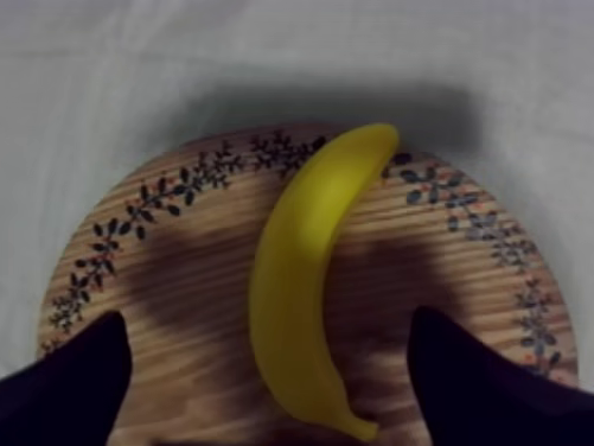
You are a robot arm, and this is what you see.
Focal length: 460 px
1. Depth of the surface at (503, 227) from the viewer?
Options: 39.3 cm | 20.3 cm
20.3 cm
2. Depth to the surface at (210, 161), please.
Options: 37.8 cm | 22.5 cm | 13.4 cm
22.5 cm
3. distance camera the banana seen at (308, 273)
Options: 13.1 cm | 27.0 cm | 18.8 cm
18.8 cm
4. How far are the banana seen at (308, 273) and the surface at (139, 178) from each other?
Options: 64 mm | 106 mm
106 mm
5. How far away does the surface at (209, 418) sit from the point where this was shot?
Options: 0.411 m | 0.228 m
0.228 m
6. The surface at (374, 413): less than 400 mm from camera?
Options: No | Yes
Yes
